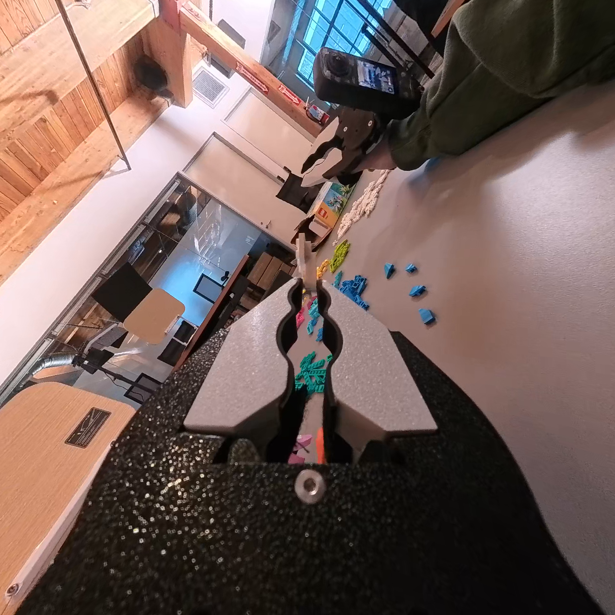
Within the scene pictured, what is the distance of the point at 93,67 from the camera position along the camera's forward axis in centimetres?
253.1

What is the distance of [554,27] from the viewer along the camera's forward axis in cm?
17.3

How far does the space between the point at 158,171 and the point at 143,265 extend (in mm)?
1423

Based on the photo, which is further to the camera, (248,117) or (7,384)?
(248,117)

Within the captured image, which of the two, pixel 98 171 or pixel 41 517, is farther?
pixel 98 171

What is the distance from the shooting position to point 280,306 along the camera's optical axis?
0.109m

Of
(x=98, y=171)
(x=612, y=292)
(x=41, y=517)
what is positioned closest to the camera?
(x=612, y=292)

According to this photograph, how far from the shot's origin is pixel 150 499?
0.050m

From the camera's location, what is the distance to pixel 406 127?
31.1 centimetres

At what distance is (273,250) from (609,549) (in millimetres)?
4542

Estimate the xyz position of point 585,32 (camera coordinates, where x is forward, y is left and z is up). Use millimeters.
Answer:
(167, -180, 178)

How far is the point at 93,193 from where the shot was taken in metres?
3.460

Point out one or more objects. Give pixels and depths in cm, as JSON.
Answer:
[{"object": "small white lego assembly", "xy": [303, 258], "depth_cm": 14.8}, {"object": "grey table", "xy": [499, 299], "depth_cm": 15.0}]

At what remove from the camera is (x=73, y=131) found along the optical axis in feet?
10.517

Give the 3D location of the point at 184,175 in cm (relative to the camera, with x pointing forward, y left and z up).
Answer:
(388.2, 184.3, 199.3)

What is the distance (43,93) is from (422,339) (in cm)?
376.4

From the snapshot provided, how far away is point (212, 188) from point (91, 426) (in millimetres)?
4348

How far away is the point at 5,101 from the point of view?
2.190 metres
